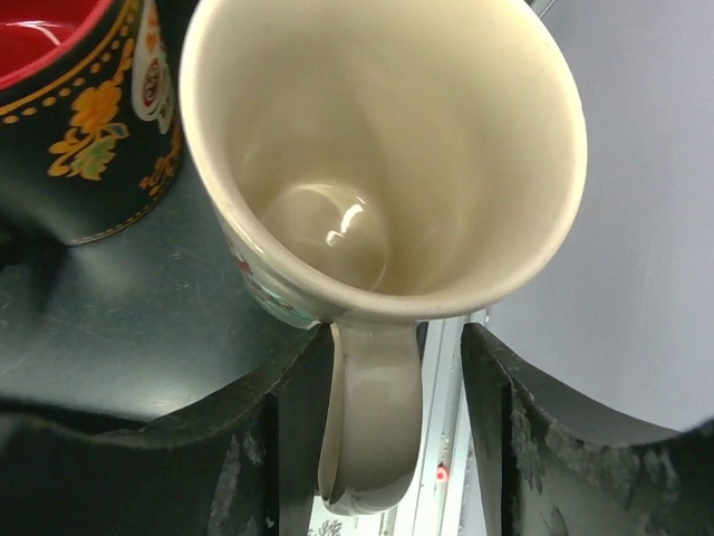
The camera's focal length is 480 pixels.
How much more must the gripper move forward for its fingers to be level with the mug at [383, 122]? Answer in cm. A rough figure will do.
6
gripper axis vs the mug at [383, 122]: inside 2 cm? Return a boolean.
false
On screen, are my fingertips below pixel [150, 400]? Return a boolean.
false
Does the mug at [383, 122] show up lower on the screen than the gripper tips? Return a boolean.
false
